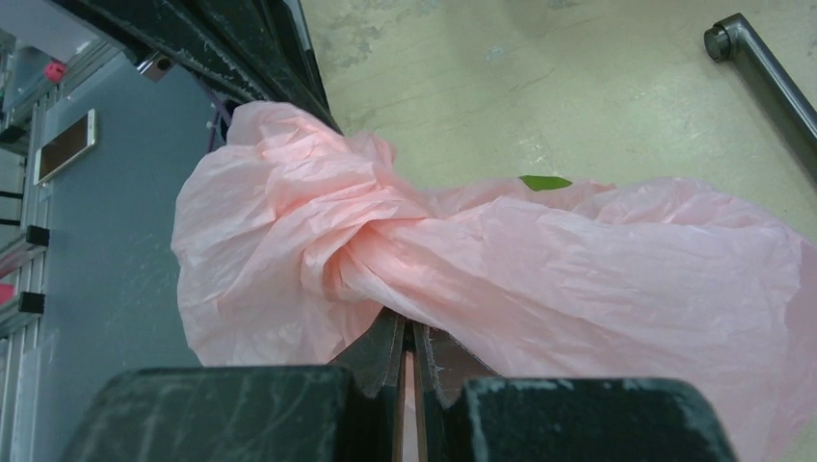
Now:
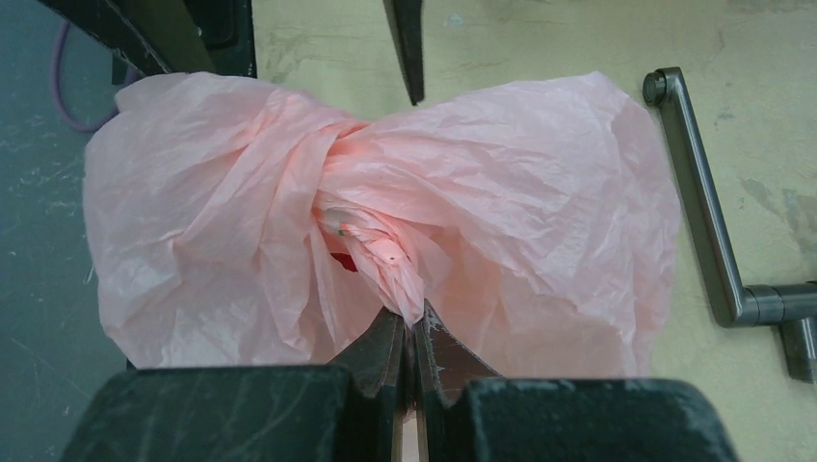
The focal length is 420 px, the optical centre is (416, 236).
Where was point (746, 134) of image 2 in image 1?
out of view
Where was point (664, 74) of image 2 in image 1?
[723, 26]
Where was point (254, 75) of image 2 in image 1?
hidden
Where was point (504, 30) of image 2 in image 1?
[543, 44]
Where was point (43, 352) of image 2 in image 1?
hidden
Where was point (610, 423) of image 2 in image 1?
on the gripper
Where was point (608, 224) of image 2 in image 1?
[632, 196]
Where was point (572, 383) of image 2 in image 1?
on the gripper
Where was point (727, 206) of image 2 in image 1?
out of view
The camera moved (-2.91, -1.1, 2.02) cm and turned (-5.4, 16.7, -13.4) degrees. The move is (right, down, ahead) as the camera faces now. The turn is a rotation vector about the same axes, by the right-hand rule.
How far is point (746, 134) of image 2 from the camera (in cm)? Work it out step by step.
Match in image 1: out of view, so can't triangulate
Depth by eye: about 31.7 cm
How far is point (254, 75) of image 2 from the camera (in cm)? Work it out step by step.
Match in image 1: hidden, so can't triangulate
Depth by eye: about 36.8 cm
